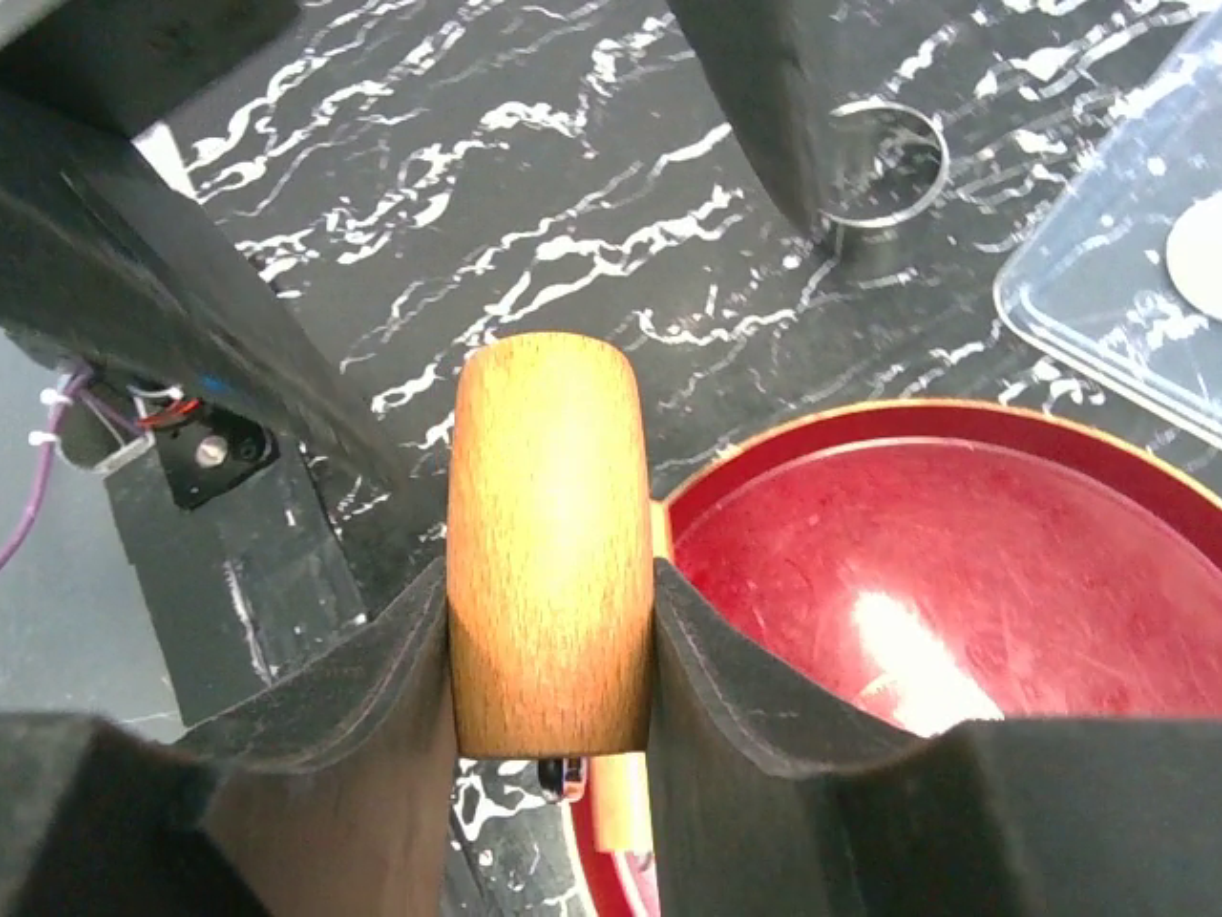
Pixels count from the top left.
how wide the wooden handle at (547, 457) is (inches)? About 1.1 inches, judging by the image.
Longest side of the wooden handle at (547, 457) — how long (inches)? around 2.3 inches
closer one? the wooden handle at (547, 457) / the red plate It's the wooden handle.
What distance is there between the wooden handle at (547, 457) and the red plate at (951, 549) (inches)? About 12.0 inches apart.
